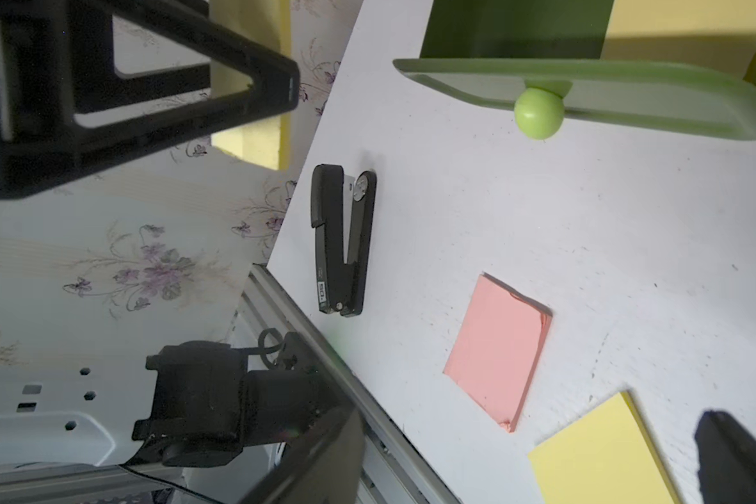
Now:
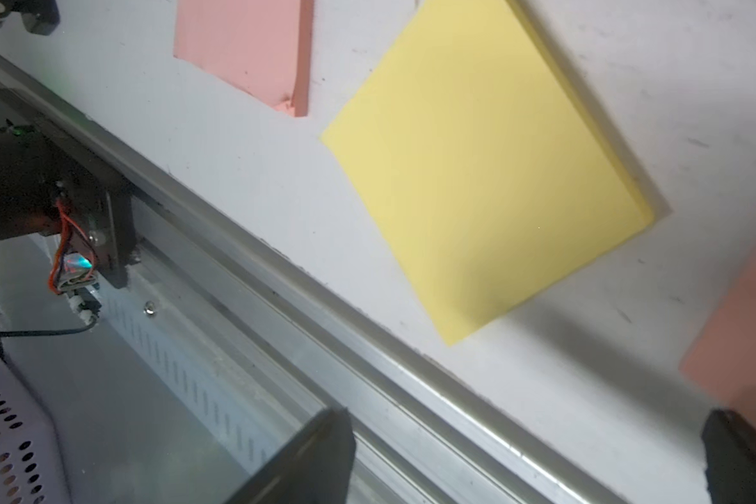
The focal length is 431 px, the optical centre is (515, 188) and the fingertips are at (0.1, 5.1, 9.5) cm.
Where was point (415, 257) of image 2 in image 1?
out of view
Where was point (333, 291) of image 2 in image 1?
out of view
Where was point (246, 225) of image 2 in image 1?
[450, 483]
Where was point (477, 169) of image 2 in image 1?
out of view
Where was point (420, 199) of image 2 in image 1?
out of view
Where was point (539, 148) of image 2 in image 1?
out of view
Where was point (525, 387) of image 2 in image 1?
out of view
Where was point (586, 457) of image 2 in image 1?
out of view
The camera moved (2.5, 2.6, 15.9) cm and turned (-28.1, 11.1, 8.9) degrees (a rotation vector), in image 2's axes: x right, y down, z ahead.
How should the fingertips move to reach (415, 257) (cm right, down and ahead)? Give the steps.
In image 1: out of view, so can't triangulate
Estimated depth: about 13.8 cm
Right of the camera: about -3.2 cm
Down from the camera: about 2.0 cm
Offset = (right, down, depth) - fingertips = (-3.2, 2.0, 13.8) - (0.1, 5.1, 9.5) = (-3.3, -3.1, 4.3) cm
Would the fingertips close on that exact spot? no
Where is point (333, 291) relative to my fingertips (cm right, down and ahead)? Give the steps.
In image 1: out of view, so can't triangulate
Estimated depth: about 16.6 cm
Right of the camera: about -7.0 cm
Down from the camera: about 3.7 cm
Offset = (right, down, depth) - fingertips = (-7.0, 3.7, 16.6) - (0.1, 5.1, 9.5) = (-7.1, -1.4, 7.1) cm
Would the fingertips close on that exact spot? no
